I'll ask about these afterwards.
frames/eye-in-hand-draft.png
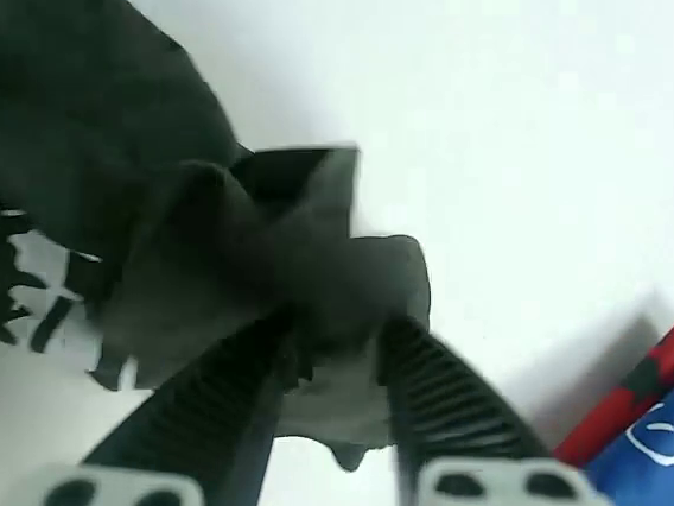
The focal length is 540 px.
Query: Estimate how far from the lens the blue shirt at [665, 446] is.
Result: 9.1 inches.
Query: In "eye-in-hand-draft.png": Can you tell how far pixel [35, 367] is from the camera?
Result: The depth is 9.9 inches.
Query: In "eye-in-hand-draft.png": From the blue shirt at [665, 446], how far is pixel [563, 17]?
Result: Around 7.7 inches, point to point.
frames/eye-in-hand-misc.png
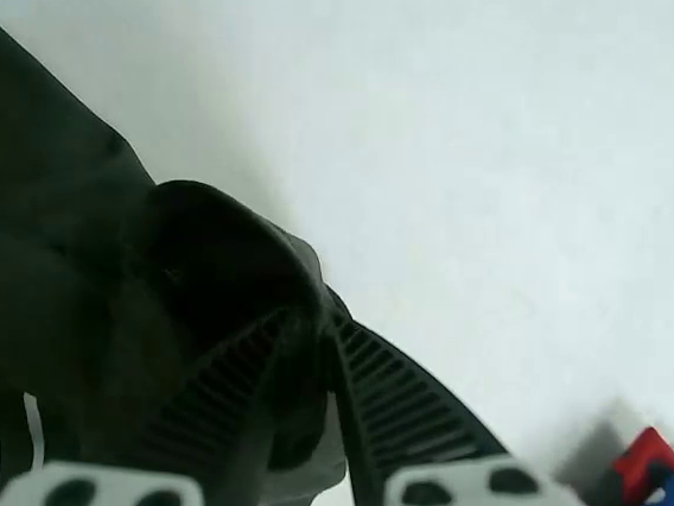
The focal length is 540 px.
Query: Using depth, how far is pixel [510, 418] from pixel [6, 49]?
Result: My estimate is 10.7 inches.
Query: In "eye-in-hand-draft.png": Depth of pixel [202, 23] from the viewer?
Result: The camera is 9.4 inches from pixel [202, 23].
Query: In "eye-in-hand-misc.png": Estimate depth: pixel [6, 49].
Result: Looks like 8.4 inches.
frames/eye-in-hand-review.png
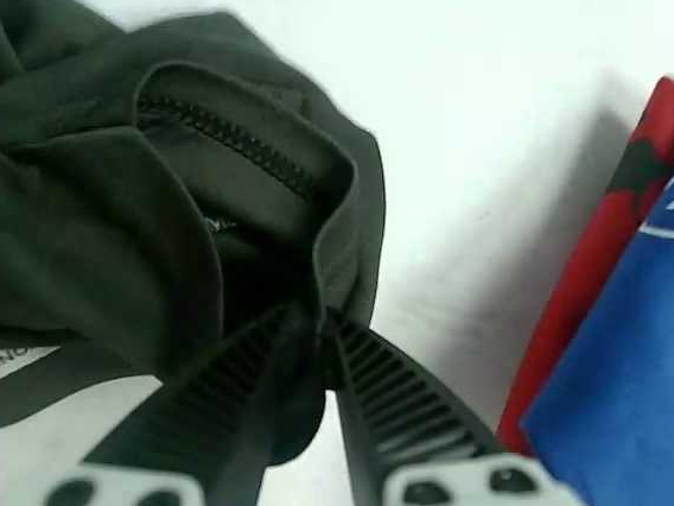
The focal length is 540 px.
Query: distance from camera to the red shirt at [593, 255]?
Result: 6.7 inches from the camera.
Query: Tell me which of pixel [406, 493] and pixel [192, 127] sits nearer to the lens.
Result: Should be pixel [406, 493].
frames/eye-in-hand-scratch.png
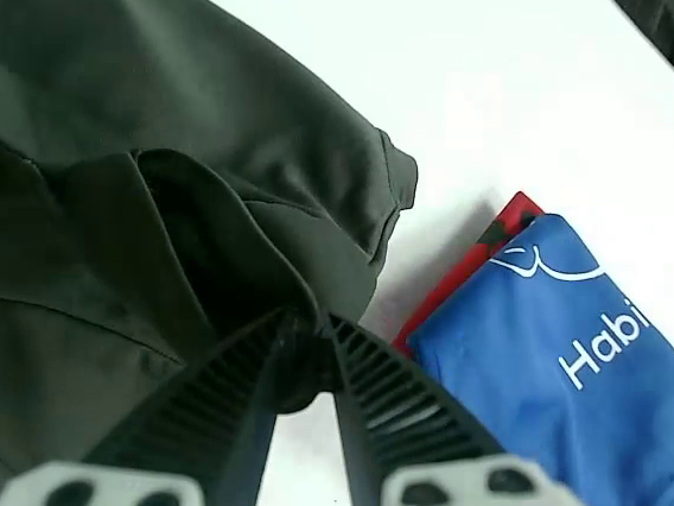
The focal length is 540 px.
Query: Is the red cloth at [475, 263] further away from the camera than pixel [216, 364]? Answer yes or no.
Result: Yes
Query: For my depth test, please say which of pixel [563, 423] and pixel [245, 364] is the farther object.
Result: That would be pixel [563, 423].
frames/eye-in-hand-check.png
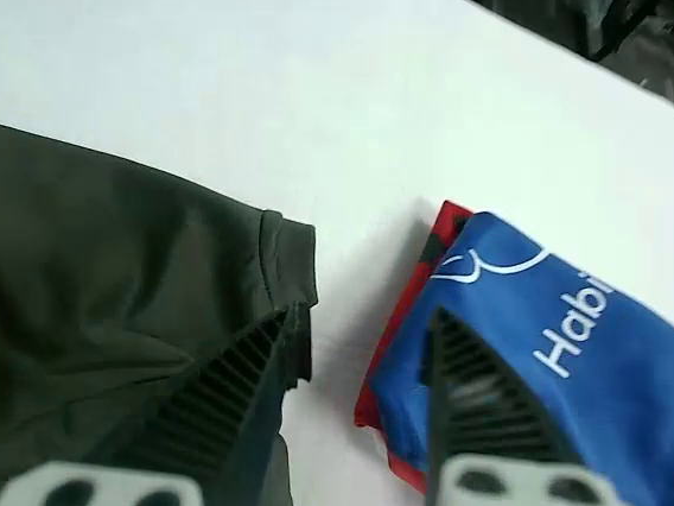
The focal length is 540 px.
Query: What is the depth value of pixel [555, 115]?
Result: Close to 15.3 inches.
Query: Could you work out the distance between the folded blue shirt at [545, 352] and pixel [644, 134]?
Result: Just about 10.0 inches.
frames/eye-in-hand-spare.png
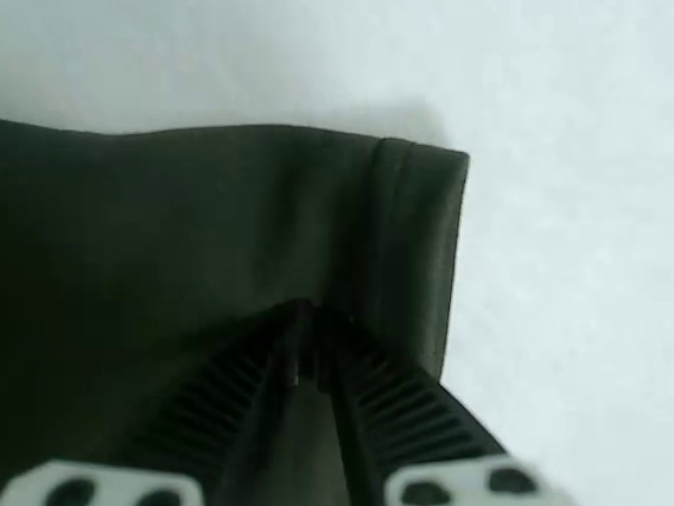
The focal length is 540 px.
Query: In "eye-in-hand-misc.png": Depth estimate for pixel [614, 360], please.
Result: Roughly 10.4 inches.
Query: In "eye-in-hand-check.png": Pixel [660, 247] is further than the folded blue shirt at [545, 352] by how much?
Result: About 4.9 inches.
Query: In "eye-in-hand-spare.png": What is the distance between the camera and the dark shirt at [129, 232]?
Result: Roughly 4.9 inches from the viewpoint.
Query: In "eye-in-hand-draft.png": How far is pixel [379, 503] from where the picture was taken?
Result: Pixel [379, 503] sits about 10.8 inches away.
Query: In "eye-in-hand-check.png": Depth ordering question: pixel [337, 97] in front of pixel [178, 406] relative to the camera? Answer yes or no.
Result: No
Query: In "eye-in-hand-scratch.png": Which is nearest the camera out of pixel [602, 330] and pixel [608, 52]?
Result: The nearer one is pixel [602, 330].
